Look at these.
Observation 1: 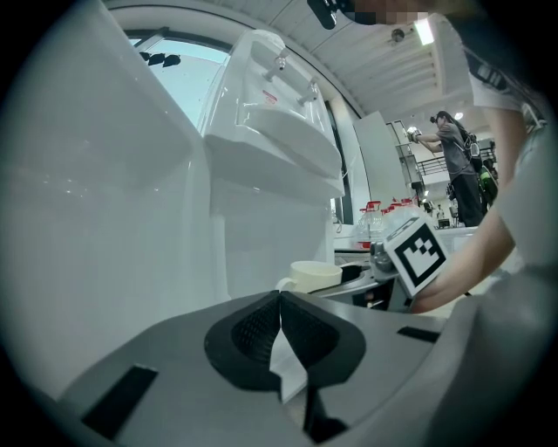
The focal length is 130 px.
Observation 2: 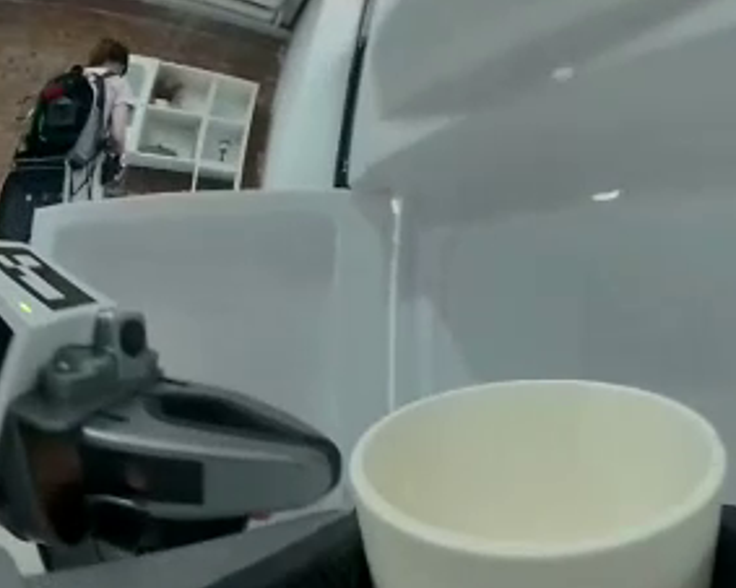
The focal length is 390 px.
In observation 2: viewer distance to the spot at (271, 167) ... 2.93 meters
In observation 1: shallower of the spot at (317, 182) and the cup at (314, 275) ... the cup at (314, 275)
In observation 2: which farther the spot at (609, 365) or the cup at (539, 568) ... the spot at (609, 365)
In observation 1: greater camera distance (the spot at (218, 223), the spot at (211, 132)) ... the spot at (218, 223)
